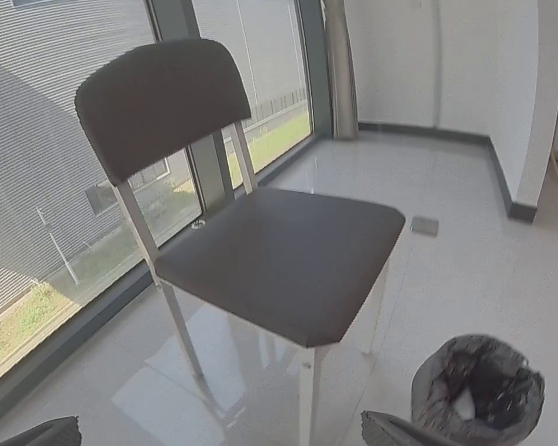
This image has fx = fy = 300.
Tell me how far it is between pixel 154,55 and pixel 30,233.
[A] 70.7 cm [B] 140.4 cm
A

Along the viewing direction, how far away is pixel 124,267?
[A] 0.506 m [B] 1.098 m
B

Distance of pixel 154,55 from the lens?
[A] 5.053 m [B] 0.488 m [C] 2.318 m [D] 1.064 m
B

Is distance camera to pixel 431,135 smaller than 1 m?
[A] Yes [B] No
B

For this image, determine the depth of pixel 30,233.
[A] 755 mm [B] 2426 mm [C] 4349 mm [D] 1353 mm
A

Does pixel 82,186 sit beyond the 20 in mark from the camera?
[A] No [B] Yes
B

